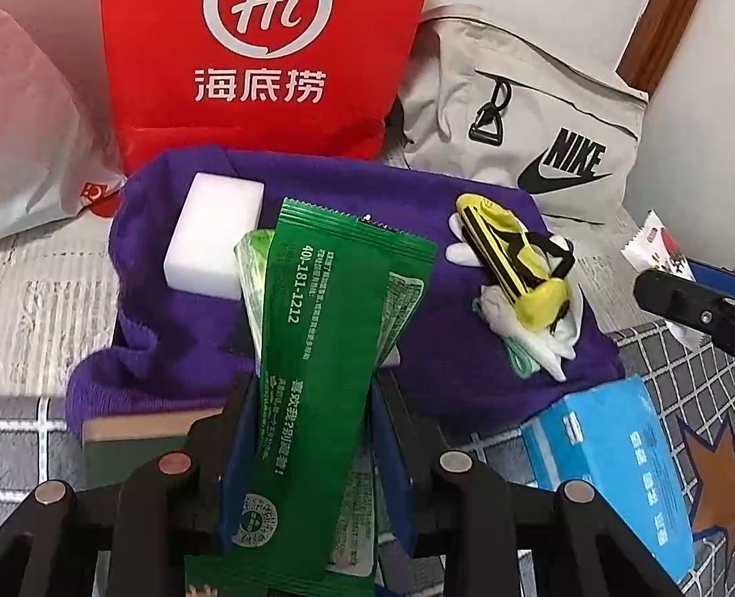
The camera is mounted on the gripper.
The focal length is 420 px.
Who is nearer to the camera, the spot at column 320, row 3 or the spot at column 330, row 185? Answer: The spot at column 320, row 3
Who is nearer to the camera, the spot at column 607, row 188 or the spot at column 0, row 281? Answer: The spot at column 0, row 281
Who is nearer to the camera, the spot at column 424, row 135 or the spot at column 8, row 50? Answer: The spot at column 8, row 50
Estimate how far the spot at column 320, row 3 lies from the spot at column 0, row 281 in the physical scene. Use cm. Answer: 29.8 cm
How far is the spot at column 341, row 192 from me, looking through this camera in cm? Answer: 33.4 cm
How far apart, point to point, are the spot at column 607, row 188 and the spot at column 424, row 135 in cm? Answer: 23.5 cm
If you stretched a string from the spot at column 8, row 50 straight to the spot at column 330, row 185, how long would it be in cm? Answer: 26.3 cm
